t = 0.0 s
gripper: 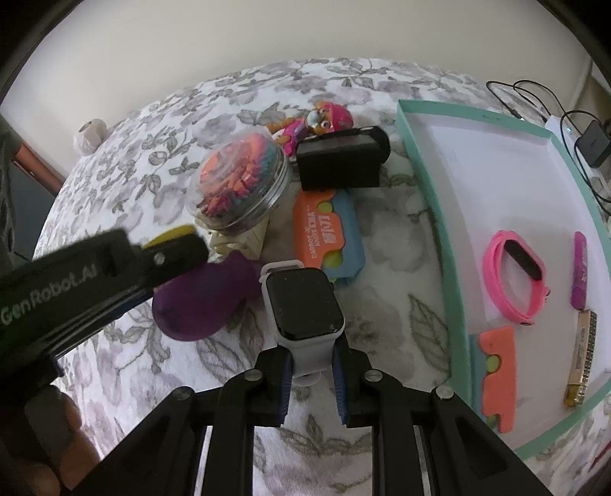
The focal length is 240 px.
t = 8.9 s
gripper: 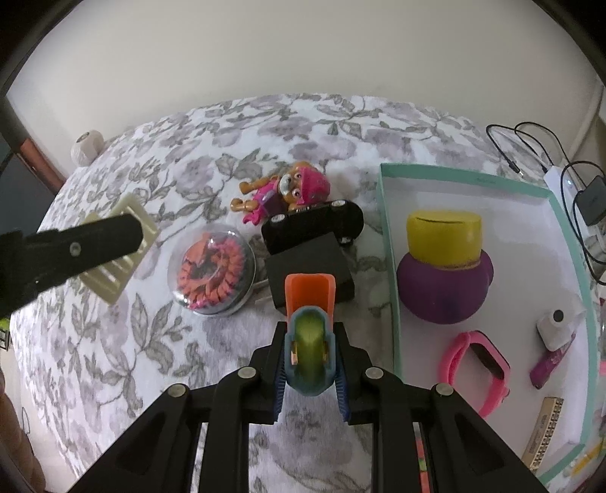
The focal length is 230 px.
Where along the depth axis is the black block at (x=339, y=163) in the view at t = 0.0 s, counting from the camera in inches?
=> Roughly 5.1 inches.
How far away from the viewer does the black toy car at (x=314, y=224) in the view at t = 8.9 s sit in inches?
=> Roughly 6.3 inches.
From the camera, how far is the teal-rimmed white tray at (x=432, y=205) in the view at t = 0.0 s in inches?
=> Roughly 5.3 inches.
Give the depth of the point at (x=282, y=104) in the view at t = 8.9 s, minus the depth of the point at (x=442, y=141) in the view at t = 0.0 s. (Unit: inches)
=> 4.8 inches.
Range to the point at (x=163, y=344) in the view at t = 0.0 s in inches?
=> Roughly 6.1 inches.
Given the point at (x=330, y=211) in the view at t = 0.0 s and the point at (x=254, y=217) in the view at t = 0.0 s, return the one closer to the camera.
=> The point at (x=254, y=217) in the view at t = 0.0 s.
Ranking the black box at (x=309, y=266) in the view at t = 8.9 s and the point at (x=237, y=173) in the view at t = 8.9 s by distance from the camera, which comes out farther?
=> The point at (x=237, y=173) in the view at t = 8.9 s.
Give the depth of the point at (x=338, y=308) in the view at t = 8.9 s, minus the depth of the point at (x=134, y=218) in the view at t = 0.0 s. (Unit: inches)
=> -2.1 inches.
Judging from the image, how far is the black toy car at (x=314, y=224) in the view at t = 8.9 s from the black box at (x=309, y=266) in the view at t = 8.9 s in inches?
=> Roughly 1.3 inches.
